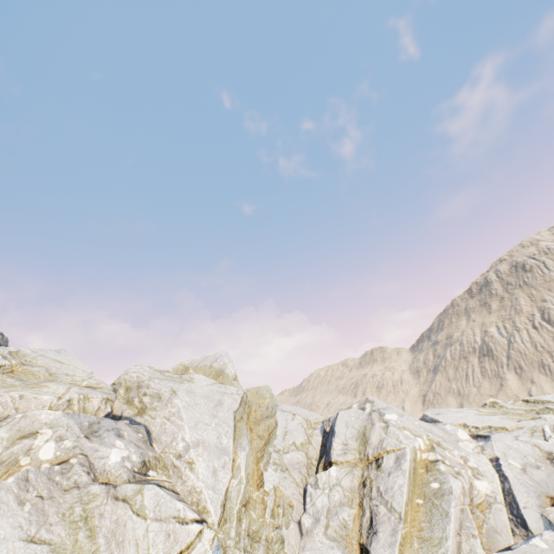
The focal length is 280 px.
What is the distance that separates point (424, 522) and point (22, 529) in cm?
1253

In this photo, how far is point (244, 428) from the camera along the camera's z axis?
48.6 feet

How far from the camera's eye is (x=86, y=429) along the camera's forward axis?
36.0ft

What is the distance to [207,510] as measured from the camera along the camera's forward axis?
9766 millimetres

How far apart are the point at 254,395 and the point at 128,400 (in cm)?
1040

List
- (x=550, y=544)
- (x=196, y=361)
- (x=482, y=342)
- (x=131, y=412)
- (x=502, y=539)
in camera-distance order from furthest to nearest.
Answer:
(x=482, y=342) → (x=196, y=361) → (x=131, y=412) → (x=502, y=539) → (x=550, y=544)

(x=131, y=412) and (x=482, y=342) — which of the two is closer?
(x=131, y=412)

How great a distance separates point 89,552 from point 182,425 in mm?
4723

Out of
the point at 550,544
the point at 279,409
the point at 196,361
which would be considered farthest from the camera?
the point at 196,361

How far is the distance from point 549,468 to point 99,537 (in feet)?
59.0

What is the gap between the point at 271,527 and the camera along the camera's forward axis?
10555 mm

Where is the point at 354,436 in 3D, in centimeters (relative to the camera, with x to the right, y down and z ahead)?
(386, 796, 1381)

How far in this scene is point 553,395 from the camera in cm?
2328

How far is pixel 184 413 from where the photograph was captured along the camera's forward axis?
13.1 meters

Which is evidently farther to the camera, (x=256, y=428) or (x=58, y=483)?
(x=256, y=428)

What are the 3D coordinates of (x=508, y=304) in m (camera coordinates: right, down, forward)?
(60.87, 7.17, 72.81)

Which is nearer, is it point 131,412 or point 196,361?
point 131,412

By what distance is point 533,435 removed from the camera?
733 inches

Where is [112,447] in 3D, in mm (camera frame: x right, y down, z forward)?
(-6343, 6577, 10711)

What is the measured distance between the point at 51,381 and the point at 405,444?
1761 centimetres

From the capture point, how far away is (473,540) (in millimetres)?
9148

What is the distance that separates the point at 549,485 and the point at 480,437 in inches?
110

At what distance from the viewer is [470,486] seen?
1106cm
